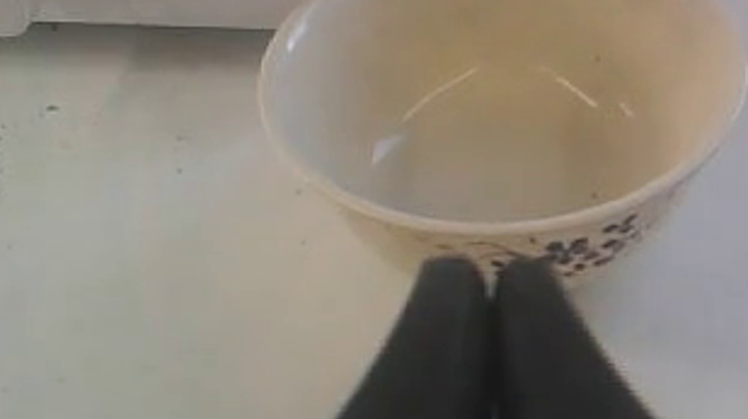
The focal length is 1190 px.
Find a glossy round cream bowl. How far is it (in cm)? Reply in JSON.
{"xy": [502, 93], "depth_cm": 37.5}
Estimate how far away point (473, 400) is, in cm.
9.0
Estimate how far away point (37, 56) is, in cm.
43.4
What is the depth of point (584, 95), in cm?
37.1
